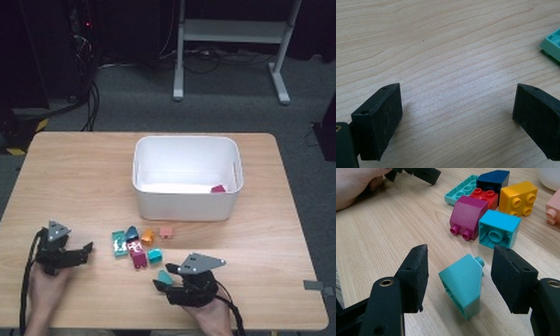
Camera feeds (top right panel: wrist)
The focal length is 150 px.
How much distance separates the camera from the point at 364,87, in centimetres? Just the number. 11.1
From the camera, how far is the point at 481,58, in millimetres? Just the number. 128
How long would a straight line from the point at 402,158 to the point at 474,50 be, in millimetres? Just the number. 99
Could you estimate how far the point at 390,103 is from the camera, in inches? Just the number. 2.8
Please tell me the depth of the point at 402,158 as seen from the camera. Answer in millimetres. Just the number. 90
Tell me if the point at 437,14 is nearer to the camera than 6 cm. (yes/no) no
